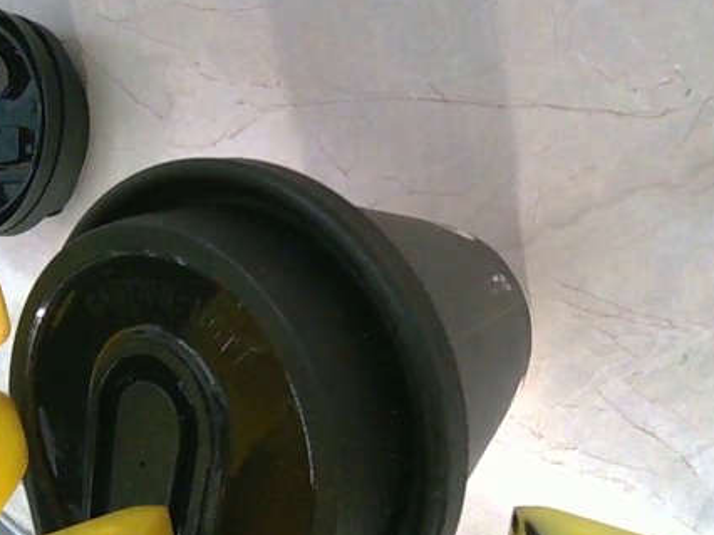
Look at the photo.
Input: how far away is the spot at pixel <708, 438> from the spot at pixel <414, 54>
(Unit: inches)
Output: About 5.3 in apart.
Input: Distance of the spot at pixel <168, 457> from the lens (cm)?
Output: The camera is 9.6 cm from the spot at pixel <168, 457>.
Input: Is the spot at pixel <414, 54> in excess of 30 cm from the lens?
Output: no
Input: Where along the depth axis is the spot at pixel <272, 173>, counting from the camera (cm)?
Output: I'd say 9.9 cm.
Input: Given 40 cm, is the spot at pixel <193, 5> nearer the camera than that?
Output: yes
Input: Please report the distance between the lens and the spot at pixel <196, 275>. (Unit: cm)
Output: The spot at pixel <196, 275> sits about 9.1 cm away.
